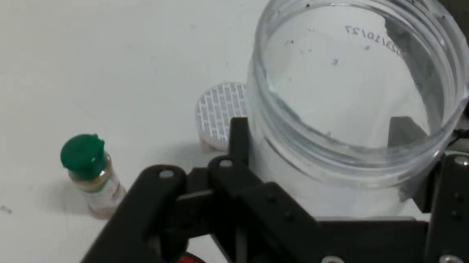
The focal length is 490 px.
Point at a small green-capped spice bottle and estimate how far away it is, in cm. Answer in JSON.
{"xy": [84, 158], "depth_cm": 42.5}
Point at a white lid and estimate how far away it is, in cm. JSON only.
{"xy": [222, 103], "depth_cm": 43.3}
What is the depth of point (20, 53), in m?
0.64
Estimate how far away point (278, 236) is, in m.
0.10
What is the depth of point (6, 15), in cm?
69.3
